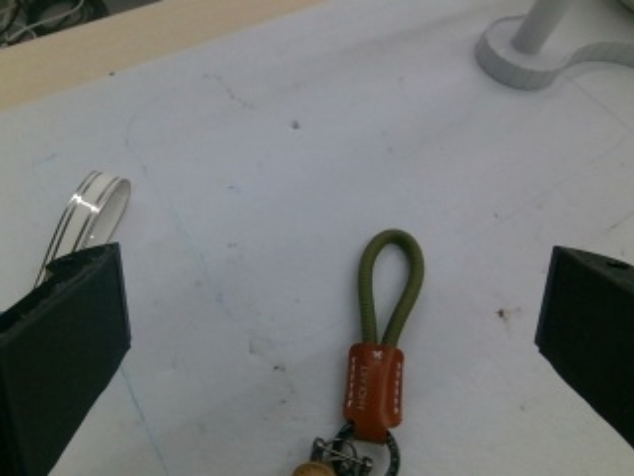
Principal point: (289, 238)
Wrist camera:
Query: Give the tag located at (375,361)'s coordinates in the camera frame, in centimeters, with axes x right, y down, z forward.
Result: (3.7, 5.4, 18.6)
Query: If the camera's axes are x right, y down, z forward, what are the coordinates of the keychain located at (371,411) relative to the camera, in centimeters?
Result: (3.4, 7.2, 17.7)
